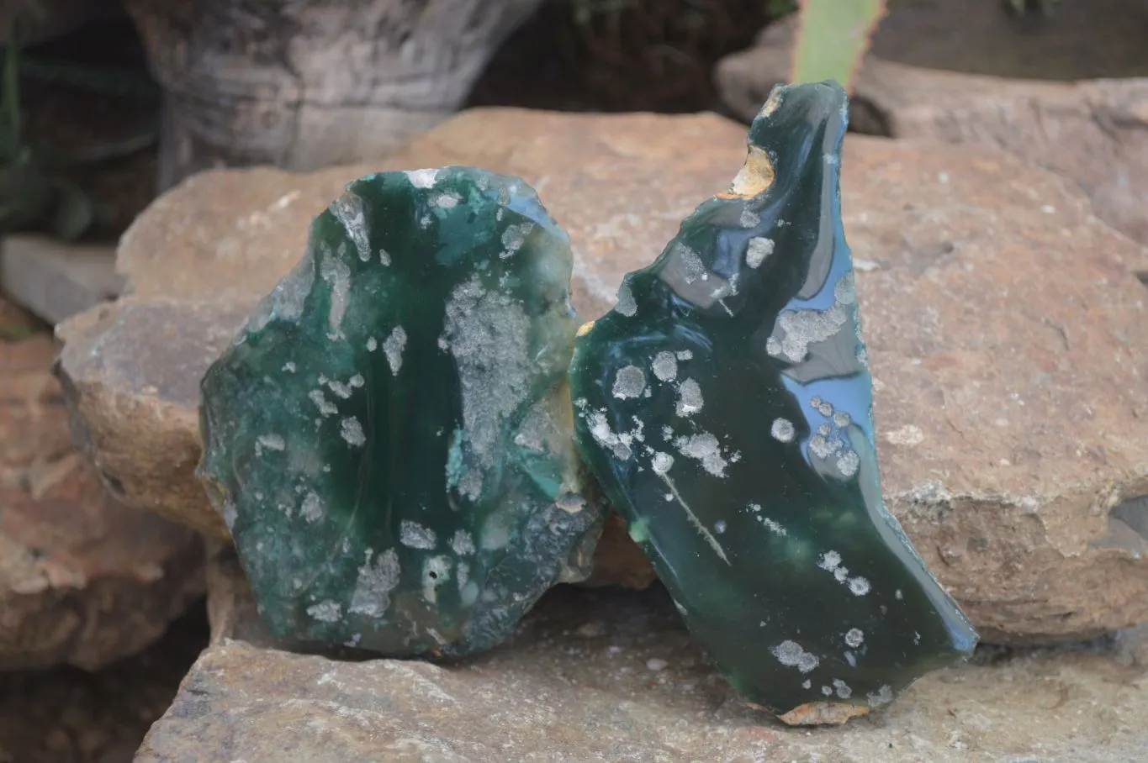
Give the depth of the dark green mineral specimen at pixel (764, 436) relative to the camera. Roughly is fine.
14 in
